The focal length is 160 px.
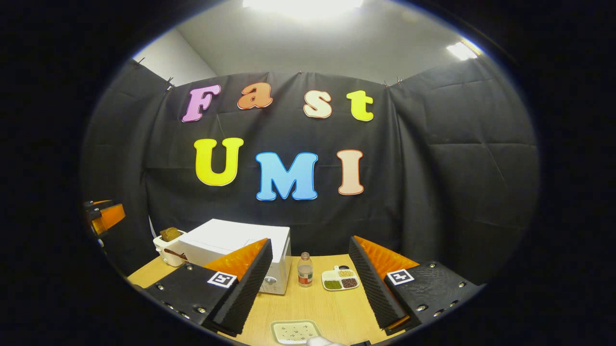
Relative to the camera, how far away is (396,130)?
2.801ft

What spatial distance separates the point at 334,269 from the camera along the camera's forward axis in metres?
0.60

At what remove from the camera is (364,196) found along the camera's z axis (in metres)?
0.88

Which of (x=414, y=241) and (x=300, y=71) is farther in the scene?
(x=300, y=71)

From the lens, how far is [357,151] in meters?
0.88

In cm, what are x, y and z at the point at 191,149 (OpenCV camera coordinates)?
(-71.5, -18.7, 72.9)

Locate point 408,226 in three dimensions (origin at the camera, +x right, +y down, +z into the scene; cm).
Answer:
(54.9, 31.4, 68.4)

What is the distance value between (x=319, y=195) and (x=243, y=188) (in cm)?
42.4

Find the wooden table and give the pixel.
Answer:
(331,307)

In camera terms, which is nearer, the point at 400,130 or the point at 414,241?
the point at 414,241

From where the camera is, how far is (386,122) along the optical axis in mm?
893

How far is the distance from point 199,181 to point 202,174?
0.05m

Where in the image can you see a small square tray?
(296,331)

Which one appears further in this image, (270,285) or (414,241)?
(414,241)

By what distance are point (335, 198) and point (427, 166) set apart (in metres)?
0.56

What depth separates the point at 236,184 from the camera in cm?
78.9

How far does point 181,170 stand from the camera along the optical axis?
718mm

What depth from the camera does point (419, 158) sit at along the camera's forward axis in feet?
2.23

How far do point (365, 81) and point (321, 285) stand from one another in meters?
1.45
